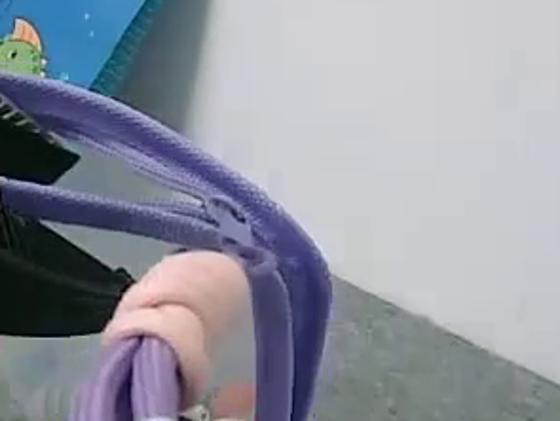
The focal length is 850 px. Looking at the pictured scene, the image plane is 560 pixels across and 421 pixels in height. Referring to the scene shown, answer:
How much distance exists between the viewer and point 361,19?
1.789ft

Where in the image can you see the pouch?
[268, 243]

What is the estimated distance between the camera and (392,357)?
510 mm

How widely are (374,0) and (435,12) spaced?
4.0 cm

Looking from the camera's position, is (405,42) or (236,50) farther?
(236,50)

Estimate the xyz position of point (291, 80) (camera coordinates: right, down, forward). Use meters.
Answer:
(0.007, -0.087, 0.582)

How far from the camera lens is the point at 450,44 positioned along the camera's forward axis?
1.699 feet

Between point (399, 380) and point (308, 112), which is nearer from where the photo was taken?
point (399, 380)

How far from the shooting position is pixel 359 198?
22.60 inches

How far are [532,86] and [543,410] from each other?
7.20 inches

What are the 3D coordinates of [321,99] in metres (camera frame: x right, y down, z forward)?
(0.027, -0.073, 0.573)

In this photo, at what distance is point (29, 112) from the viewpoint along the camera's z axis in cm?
22.2

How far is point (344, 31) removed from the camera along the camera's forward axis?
0.553m

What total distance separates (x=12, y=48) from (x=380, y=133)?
0.860 ft

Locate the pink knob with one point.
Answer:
(183, 308)

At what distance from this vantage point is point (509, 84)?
0.505m

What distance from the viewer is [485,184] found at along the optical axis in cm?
52.6

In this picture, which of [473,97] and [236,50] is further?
[236,50]

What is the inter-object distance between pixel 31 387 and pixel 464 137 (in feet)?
0.953
